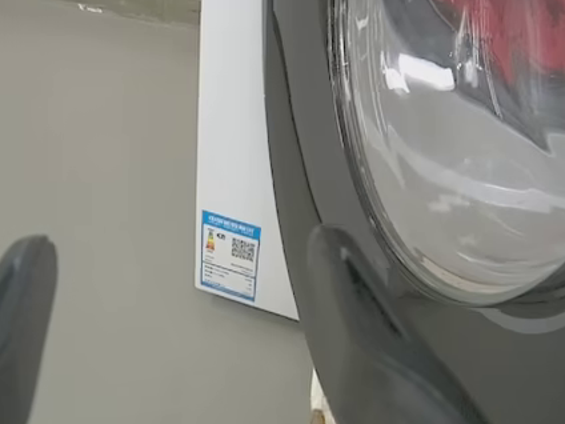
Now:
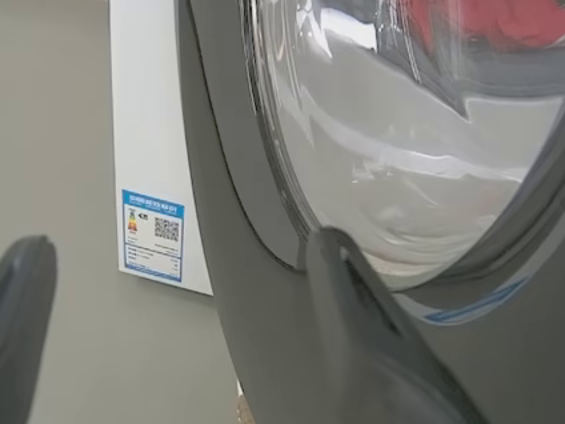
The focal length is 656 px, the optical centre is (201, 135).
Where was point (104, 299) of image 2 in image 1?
[177, 316]
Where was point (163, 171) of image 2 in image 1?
[242, 193]
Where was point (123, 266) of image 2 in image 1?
[199, 283]
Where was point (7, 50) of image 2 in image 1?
[90, 74]
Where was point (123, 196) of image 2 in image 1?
[202, 216]
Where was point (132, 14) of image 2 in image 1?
[220, 45]
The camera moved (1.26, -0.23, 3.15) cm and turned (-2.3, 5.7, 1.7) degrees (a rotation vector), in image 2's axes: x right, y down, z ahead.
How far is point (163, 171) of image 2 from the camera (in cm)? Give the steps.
Same point in image 1: (242, 193)
Lens distortion: small
Without the rotation = (242, 193) rotated by (2.3, -5.7, -1.7) degrees = (178, 166)
Parallax in x = 178 - 163 = 15 px
Pixels from centre = 178 - 201 = -23 px
Depth = (focal length * move right - pixels from centre * move ahead) / parallax = (656 * 1.26 - (-23) * 3.15) / 15 = (826.56 - (-72.45)) / 15 = 899.01 / 15 = 59.9 cm
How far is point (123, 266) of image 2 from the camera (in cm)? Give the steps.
Same point in image 1: (199, 283)
Lens distortion: small
Without the rotation = (199, 283) rotated by (2.3, -5.7, -1.7) degrees = (138, 257)
Parallax in x = 138 - 123 = 15 px
Pixels from centre = 138 - 201 = -63 px
Depth = (focal length * move right - pixels from centre * move ahead) / parallax = (656 * 1.26 - (-63) * 3.15) / 15 = (826.56 - (-198.45)) / 15 = 1025.01 / 15 = 68.3 cm
